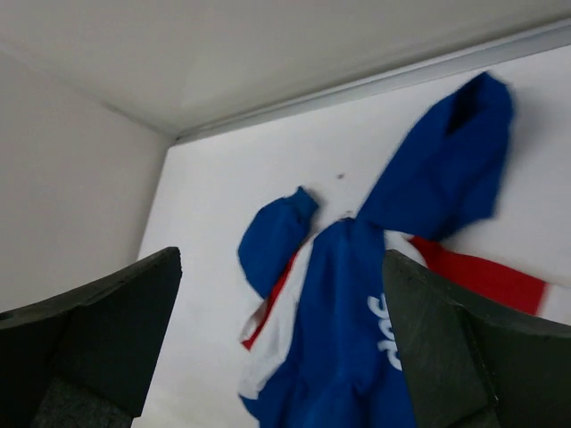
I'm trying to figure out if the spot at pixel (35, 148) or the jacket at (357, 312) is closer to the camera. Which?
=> Looks like the jacket at (357, 312).
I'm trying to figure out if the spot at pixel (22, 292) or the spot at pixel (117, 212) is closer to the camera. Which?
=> Looks like the spot at pixel (22, 292).
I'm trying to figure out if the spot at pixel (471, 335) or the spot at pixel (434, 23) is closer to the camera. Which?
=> Looks like the spot at pixel (471, 335).
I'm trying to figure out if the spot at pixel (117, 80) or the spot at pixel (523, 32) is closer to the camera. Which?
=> Looks like the spot at pixel (523, 32).
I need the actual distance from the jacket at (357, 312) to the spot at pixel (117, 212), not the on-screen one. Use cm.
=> Approximately 68.2 centimetres.
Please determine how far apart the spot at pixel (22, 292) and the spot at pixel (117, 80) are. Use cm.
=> roughly 48.5 centimetres
